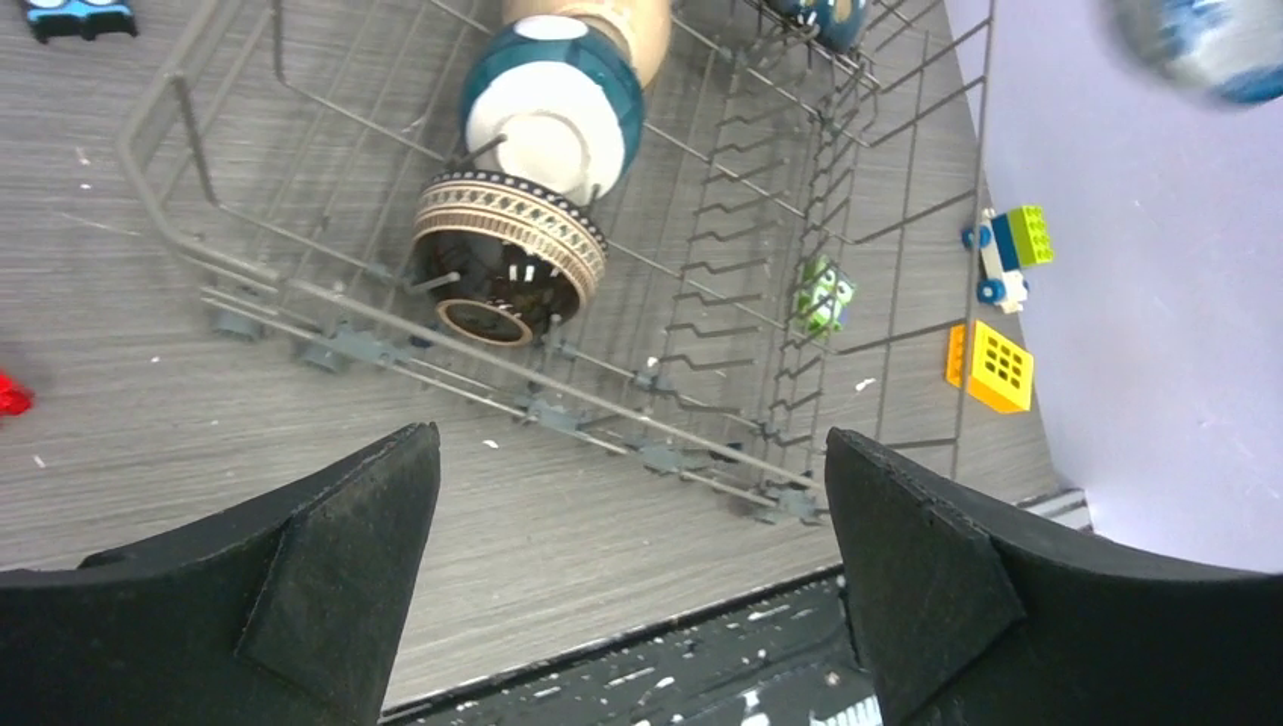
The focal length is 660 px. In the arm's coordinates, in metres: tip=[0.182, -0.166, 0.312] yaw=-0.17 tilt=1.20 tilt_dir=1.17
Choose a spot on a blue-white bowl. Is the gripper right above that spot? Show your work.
Blue-white bowl: pixel (554, 97)
Going straight down, the gripper lands at: (390, 507)
Gap right in the picture ≈ 0.040 m
Gap up in the picture ≈ 0.214 m
Picture right, in the arm's axes = (cos(yaw), sin(yaw)) = (cos(-0.17), sin(-0.17)) = (0.986, -0.169)
Picture up, in the arm's axes = (-sin(yaw), cos(yaw)) = (0.169, 0.986)
Move = gap right · picture right + gap up · picture up = 0.040 · (0.986, -0.169) + 0.214 · (0.169, 0.986) = (0.076, 0.204) m
Goal = tip + move = (0.182, -0.166) + (0.076, 0.204) = (0.258, 0.038) m
Distance to move = √(0.076² + 0.204²) = 0.218 m
Lined up (within 0.02 m)? 0.218 ≥ 0.02, so no
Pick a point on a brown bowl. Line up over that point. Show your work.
Brown bowl: pixel (506, 235)
Going straight down, the gripper lands at: (390, 507)
Gap right in the picture ≈ 0.019 m
Gap up in the picture ≈ 0.126 m
Picture right, in the arm's axes = (cos(yaw), sin(yaw)) = (cos(-0.17), sin(-0.17)) = (0.986, -0.169)
Picture up, in the arm's axes = (-sin(yaw), cos(yaw)) = (0.169, 0.986)
Move = gap right · picture right + gap up · picture up = 0.019 · (0.986, -0.169) + 0.126 · (0.169, 0.986) = (0.040, 0.121) m
Goal = tip + move = (0.182, -0.166) + (0.040, 0.121) = (0.222, -0.045) m
Distance to move = √(0.040² + 0.121²) = 0.127 m
Lined up to begin with (within 0.02 m)? 0.127 ≥ 0.02, so no
